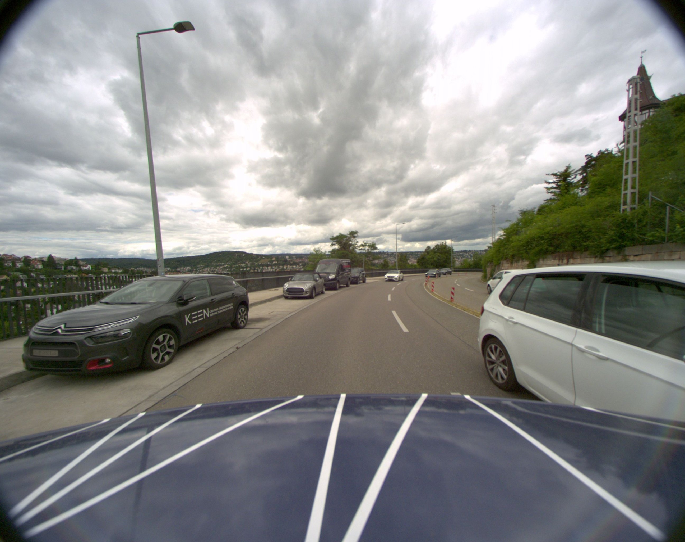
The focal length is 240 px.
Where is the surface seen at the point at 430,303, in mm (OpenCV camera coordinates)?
(4286, 1461, 11879)

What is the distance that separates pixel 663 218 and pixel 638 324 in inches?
453

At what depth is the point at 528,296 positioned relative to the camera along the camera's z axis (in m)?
2.99

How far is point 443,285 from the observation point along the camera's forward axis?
25.1m

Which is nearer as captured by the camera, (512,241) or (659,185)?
(659,185)

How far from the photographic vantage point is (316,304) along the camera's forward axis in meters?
11.7

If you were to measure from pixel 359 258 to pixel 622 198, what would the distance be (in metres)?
34.4

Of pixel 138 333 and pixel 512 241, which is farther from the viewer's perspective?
pixel 512 241

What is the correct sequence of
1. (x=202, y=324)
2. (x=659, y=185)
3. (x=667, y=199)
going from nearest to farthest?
(x=202, y=324) < (x=667, y=199) < (x=659, y=185)

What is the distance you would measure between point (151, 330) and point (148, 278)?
6.97m

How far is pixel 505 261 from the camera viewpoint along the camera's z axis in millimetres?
21295

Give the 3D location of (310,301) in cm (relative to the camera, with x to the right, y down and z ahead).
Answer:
(-176, 148, 1293)

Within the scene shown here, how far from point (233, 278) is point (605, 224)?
18792mm

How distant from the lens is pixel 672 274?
27.0 feet

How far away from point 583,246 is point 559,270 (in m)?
2.25

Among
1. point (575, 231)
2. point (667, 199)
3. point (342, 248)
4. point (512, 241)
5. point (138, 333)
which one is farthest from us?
point (342, 248)

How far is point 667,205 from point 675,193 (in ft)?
4.33

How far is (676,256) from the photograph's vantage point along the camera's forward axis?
8160mm

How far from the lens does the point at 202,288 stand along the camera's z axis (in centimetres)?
529

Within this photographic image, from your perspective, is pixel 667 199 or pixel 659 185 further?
pixel 659 185

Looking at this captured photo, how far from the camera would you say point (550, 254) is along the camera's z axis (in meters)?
14.6

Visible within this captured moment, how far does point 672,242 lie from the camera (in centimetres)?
832

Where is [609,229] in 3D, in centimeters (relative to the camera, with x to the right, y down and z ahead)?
(1150, -192, 1042)
